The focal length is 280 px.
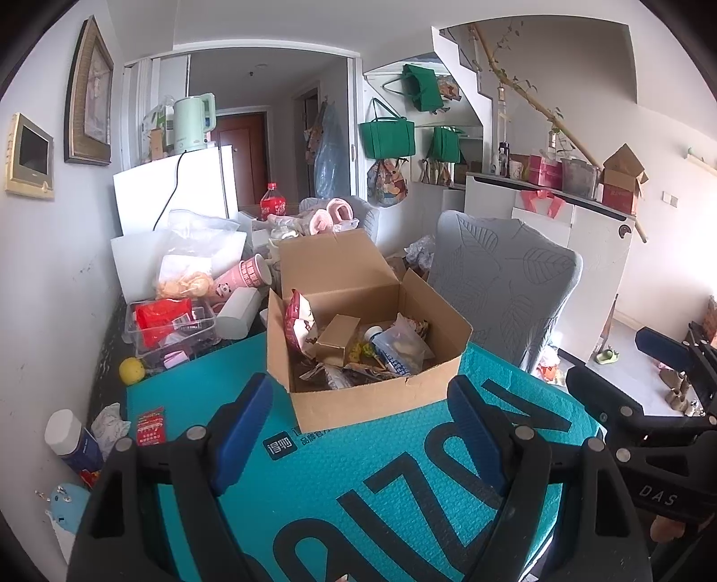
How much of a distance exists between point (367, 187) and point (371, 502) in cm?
219.0

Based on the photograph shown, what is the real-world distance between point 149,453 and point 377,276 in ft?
1.701

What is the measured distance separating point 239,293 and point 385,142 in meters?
1.780

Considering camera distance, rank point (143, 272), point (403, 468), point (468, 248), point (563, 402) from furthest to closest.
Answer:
point (468, 248) > point (143, 272) > point (563, 402) > point (403, 468)

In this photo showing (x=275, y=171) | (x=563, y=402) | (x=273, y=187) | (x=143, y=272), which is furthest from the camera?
(x=275, y=171)

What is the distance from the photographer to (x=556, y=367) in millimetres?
1327

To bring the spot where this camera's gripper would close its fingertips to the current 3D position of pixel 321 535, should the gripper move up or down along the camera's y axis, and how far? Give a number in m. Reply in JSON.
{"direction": "down", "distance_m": 0.219}

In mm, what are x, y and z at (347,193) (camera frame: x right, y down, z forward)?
(-85, -883, 2106)

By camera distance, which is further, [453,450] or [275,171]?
[275,171]

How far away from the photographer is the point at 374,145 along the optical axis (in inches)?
71.60

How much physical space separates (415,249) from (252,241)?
1559 mm

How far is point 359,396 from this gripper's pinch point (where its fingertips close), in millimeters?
208

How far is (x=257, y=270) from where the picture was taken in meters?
0.621

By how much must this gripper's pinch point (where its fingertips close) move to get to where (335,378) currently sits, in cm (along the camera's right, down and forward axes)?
(-3.1, 7.3, 24.9)

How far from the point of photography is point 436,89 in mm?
1790

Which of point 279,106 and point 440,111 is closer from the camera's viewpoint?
point 440,111

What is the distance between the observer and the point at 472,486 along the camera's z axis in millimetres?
259

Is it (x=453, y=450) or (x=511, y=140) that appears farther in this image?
(x=511, y=140)

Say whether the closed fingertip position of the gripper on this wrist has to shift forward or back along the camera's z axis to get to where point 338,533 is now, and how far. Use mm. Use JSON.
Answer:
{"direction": "forward", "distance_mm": 90}

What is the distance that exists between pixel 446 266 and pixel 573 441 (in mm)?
584

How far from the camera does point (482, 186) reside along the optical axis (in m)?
1.572

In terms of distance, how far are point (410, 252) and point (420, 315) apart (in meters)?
1.689

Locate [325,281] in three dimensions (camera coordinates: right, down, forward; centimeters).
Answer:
(-6.4, -4.2, 54.1)

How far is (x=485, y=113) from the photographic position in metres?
1.519

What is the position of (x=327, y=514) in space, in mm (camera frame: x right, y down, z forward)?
(-34, 239, 243)

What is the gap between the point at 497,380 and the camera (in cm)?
41.3

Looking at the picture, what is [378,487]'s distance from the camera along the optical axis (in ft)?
0.896
